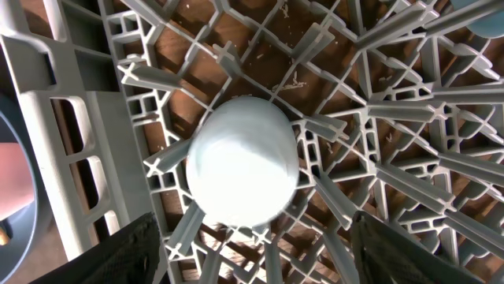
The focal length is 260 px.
In the wrist camera view, aligning the jaws with the light blue cup at x=487, y=27 takes a move of 14.4 centimeters to the right and 7.0 centimeters up.
The gripper's remaining advance to be level with the light blue cup at x=487, y=27 is 9.9 centimeters.
